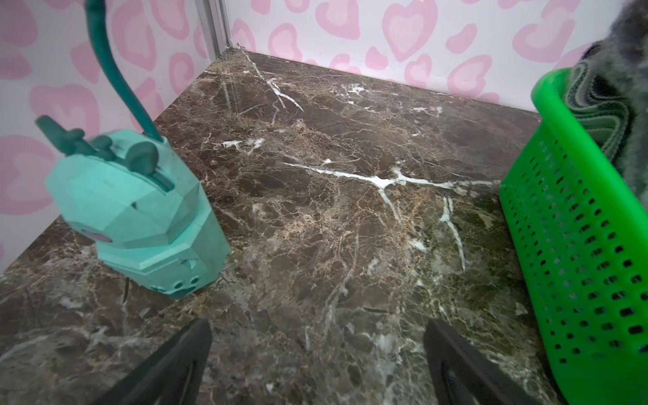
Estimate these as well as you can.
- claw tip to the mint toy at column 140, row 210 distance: 90 mm
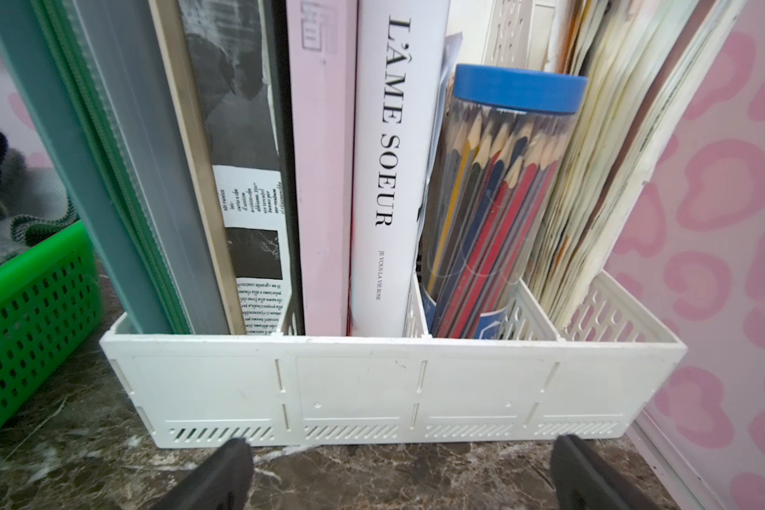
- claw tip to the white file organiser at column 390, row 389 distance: 92 mm
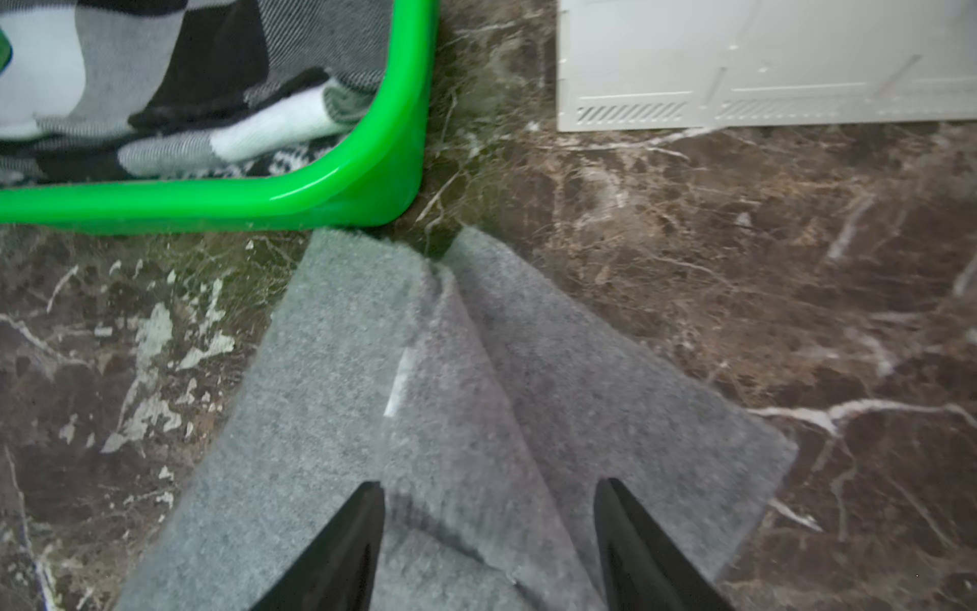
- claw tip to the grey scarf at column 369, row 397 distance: 101 mm
